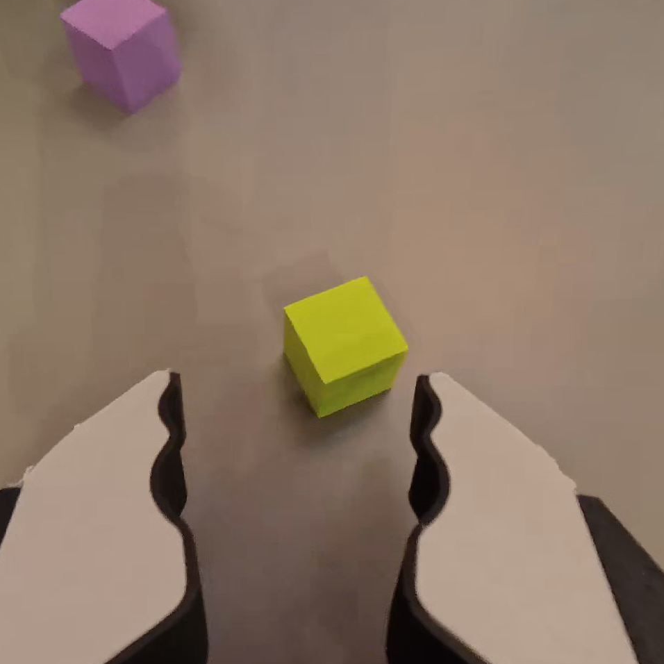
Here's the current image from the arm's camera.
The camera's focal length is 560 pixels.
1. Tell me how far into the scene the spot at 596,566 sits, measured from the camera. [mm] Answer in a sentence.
The z-distance from the camera to the spot at 596,566 is 76mm.
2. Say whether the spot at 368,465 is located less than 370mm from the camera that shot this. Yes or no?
Yes
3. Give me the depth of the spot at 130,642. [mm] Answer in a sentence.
Seen from the camera, the spot at 130,642 lies at a depth of 60mm.
